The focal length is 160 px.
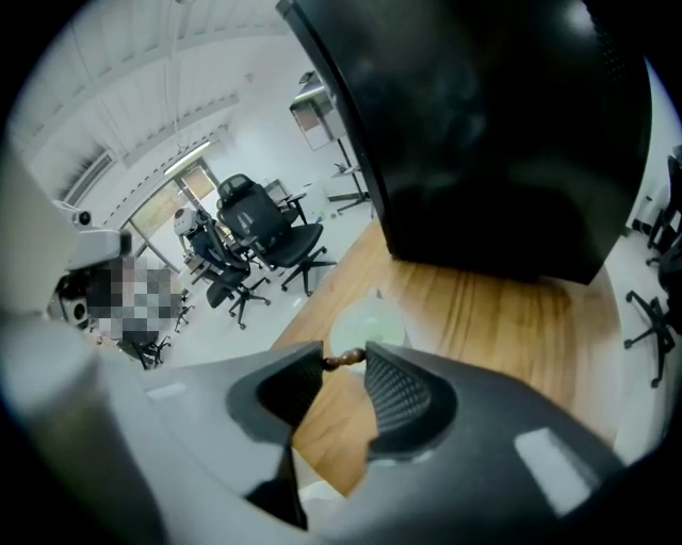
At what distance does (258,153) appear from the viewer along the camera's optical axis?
2922mm

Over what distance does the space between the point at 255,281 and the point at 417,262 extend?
2294 millimetres

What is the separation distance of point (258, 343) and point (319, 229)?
118.4cm

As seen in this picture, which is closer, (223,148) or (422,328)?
(422,328)

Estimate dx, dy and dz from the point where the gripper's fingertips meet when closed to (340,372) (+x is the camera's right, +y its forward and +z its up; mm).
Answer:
(1, 113, -110)

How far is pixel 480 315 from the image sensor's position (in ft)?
0.61

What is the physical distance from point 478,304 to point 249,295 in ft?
6.35

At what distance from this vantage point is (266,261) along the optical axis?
121.8cm

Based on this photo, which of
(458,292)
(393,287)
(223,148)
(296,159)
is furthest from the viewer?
(223,148)

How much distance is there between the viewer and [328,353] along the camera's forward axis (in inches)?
9.77

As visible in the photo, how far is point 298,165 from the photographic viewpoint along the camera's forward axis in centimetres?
263.6

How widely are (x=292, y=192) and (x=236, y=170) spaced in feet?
7.15

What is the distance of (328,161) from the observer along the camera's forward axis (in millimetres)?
2243

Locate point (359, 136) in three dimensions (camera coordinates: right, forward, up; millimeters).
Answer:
(21, 179, 174)

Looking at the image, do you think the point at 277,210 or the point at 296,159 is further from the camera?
the point at 296,159

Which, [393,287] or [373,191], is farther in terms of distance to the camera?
[393,287]

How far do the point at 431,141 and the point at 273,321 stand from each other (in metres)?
1.64

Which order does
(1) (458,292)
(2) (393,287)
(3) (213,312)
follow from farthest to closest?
(3) (213,312) > (2) (393,287) > (1) (458,292)

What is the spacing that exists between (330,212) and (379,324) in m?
2.61

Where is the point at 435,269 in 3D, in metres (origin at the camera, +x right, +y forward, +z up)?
(0.170, 0.275, -0.006)

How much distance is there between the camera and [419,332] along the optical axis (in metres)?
0.21

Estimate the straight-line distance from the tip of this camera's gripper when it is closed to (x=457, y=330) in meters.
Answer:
0.19

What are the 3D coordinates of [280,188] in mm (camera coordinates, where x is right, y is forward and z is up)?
(-1493, 3415, 1833)

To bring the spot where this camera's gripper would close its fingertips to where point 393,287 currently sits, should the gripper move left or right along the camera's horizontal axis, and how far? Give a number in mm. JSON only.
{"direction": "right", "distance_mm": 99}

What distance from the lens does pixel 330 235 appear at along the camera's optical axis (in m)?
2.03

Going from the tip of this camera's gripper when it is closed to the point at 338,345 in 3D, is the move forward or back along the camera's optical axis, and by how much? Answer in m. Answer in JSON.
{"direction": "forward", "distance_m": 0.051}

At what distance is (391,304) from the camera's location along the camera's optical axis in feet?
0.55
